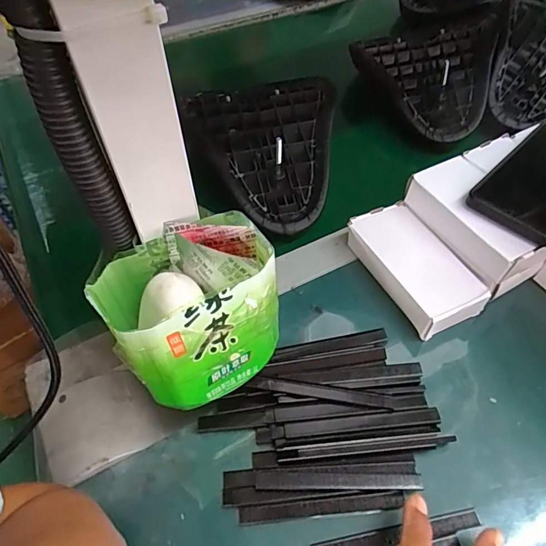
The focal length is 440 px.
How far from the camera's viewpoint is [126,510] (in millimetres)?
294

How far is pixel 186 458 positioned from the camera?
0.313 m

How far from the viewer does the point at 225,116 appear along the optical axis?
50.1 cm

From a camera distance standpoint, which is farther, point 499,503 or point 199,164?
point 199,164

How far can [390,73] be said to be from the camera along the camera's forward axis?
606 mm

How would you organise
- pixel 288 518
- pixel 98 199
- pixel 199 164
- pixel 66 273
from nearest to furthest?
pixel 98 199, pixel 288 518, pixel 199 164, pixel 66 273

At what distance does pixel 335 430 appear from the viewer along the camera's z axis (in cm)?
31.2

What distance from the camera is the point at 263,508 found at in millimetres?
291

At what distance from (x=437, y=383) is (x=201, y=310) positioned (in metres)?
0.201

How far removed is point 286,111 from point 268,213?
144mm

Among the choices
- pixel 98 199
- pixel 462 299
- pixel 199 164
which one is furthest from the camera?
pixel 199 164

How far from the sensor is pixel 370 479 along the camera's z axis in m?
0.296

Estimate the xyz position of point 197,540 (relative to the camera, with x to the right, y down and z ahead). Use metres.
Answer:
(-0.049, 0.174, 0.284)

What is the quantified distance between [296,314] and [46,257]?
0.472m

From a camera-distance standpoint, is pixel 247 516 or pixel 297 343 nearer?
pixel 247 516

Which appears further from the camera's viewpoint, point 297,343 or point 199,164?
point 199,164

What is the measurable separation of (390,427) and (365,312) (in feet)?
0.347

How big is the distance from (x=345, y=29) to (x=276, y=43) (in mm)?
170

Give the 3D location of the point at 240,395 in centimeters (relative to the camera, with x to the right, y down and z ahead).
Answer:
(-2.4, 9.4, 33.3)

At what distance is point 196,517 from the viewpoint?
0.957ft

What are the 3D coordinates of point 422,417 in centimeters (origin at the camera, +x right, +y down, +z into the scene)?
(10.9, 10.5, 31.8)

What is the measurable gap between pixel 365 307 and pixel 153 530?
237mm

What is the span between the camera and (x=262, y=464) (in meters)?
0.305
